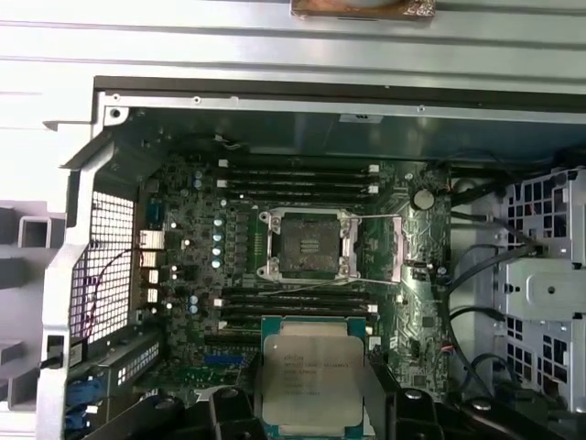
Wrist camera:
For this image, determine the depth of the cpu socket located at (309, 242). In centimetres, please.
About 36.4 cm from the camera.
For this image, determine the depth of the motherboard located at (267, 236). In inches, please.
About 14.3 in.
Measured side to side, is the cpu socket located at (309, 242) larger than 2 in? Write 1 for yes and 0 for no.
1
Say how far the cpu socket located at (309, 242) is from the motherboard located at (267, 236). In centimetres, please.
approx 4.3 cm
